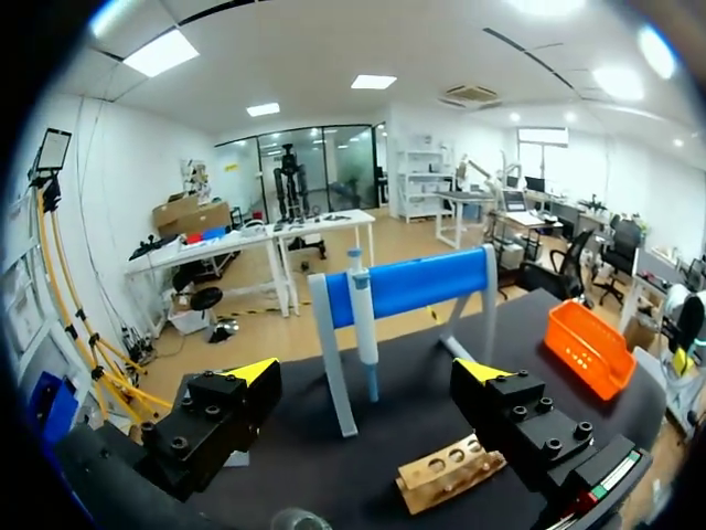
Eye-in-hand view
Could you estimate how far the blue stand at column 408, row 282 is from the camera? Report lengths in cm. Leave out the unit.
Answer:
31.7
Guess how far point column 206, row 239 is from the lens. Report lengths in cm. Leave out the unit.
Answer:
160.6
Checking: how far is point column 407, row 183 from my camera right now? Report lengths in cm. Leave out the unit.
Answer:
426.2
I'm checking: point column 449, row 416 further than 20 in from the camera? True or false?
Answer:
false
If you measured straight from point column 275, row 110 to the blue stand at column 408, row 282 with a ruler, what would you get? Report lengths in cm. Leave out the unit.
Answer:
488.3
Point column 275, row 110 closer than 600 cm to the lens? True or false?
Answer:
true
